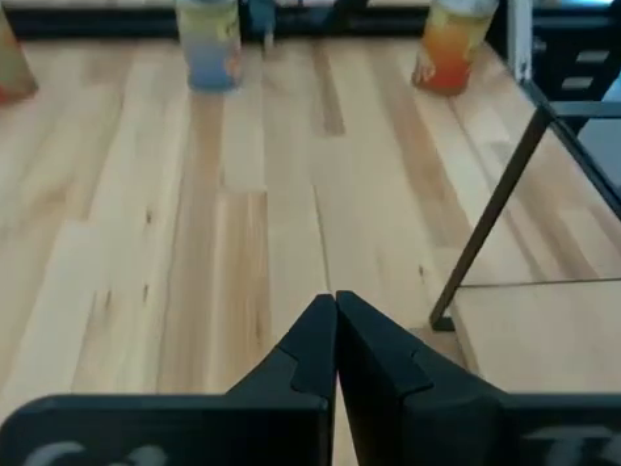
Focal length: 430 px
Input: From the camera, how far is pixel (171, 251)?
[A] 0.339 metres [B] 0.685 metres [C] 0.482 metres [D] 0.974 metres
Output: [A] 0.339 metres
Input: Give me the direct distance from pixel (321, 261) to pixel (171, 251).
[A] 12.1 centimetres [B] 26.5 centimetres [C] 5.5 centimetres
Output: [A] 12.1 centimetres
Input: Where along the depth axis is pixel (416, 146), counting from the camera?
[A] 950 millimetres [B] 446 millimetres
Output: [B] 446 millimetres
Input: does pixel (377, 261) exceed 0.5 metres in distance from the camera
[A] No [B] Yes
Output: [A] No
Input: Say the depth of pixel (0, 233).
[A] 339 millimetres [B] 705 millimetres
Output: [A] 339 millimetres
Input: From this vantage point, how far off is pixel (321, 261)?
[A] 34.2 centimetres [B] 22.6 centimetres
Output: [A] 34.2 centimetres
